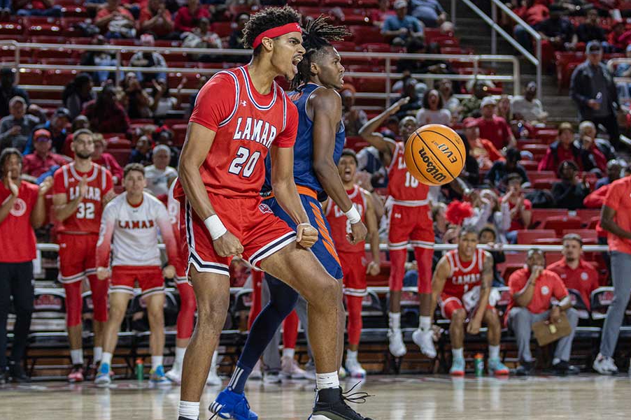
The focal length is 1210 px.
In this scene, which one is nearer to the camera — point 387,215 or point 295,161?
point 295,161

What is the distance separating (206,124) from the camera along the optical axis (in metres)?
5.41

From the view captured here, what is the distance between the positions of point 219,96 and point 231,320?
6.36 metres

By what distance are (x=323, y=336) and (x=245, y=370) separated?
2.94ft

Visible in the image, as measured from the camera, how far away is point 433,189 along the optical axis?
13930 mm

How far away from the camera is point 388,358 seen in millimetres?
11887

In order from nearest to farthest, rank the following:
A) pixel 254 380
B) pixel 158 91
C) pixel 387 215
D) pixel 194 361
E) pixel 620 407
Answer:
pixel 194 361
pixel 620 407
pixel 254 380
pixel 387 215
pixel 158 91

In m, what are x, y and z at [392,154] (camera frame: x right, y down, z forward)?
(0.81, -0.59, 12.82)

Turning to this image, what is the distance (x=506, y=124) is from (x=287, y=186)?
34.7 feet

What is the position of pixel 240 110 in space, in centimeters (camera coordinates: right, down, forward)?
(-34, -46, 551)

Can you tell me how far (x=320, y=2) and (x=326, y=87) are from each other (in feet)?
44.5

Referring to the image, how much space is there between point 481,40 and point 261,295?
11.4 meters

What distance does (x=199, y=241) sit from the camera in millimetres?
5438

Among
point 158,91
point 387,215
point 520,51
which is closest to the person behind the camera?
point 387,215

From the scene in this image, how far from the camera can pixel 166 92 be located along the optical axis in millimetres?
15768

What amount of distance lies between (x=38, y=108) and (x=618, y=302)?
22.6 ft

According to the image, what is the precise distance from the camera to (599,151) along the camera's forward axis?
1587cm

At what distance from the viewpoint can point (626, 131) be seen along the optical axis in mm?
17399

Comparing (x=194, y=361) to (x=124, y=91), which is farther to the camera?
(x=124, y=91)

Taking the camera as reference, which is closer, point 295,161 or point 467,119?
point 295,161

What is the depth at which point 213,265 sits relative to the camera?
213 inches

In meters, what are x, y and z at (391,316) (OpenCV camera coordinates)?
(0.72, 1.01, 11.45)

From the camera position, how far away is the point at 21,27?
17483 mm
